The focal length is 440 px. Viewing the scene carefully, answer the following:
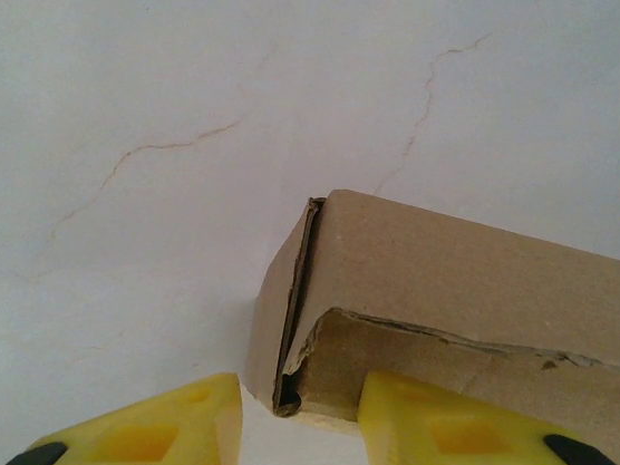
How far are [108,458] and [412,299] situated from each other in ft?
0.177

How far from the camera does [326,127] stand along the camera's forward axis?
29.7cm

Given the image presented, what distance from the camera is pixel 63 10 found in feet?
0.895

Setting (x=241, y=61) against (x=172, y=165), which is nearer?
(x=172, y=165)

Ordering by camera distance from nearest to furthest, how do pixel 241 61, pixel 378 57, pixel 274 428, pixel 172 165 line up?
pixel 274 428 → pixel 172 165 → pixel 241 61 → pixel 378 57

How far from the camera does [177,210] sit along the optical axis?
0.255 m

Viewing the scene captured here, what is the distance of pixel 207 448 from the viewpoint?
6.6 centimetres

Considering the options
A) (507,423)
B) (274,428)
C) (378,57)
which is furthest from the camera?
(378,57)

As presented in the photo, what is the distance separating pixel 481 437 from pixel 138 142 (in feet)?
0.808

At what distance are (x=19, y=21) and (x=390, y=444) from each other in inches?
12.53

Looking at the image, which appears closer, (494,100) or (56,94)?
(56,94)

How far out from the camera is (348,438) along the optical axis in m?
0.244

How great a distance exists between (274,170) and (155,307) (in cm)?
11.0

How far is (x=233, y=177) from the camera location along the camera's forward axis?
0.270m

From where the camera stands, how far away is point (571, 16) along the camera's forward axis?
396mm

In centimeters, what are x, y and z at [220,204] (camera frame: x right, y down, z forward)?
(-5.4, -1.7, 26.3)

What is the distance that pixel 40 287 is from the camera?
0.225 metres

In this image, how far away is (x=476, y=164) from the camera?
32.1cm

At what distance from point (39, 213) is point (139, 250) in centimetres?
5.7

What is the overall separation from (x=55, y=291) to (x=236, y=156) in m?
0.128

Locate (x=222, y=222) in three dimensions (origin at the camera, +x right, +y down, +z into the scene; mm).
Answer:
(-52, -6, 260)

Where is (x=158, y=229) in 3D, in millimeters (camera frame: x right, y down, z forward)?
(-87, -2, 249)
